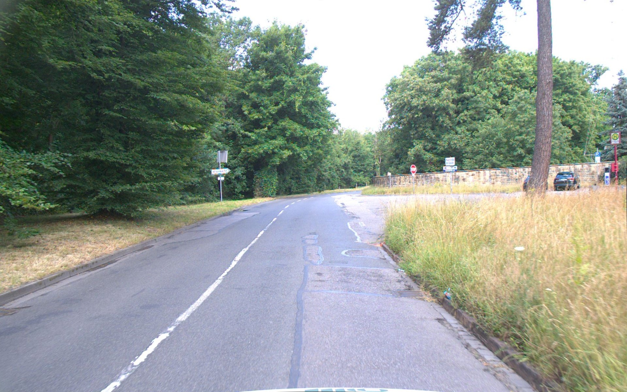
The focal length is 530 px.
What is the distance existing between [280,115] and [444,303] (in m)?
54.2

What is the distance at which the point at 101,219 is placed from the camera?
746 inches

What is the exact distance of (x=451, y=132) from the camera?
73.8 metres

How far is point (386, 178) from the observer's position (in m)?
67.7

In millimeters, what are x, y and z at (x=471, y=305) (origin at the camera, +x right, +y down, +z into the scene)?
(1814, 1283, 6277)

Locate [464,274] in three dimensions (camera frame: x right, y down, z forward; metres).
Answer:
(1.86, 0.99, 6.69)

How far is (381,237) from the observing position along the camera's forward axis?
14261mm

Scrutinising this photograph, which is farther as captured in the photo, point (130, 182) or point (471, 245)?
point (130, 182)

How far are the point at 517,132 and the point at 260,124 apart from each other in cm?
3210

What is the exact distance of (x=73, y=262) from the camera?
439 inches

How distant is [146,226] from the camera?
60.8 ft

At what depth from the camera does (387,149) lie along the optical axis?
79.7 m

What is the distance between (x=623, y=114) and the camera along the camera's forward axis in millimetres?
53248

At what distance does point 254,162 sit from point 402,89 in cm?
2836

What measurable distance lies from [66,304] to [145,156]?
14359mm

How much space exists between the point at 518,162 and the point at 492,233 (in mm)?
52052

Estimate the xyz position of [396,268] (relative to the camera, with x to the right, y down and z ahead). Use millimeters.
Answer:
(1483, 1361, 9975)

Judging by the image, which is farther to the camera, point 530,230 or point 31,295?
point 31,295

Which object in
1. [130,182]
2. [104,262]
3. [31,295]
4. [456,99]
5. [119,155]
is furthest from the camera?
[456,99]

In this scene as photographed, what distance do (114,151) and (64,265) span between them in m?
8.31

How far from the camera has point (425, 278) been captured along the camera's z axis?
8.26 metres

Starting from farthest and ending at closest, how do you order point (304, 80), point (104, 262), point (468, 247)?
point (304, 80) → point (104, 262) → point (468, 247)

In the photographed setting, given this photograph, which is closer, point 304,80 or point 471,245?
point 471,245
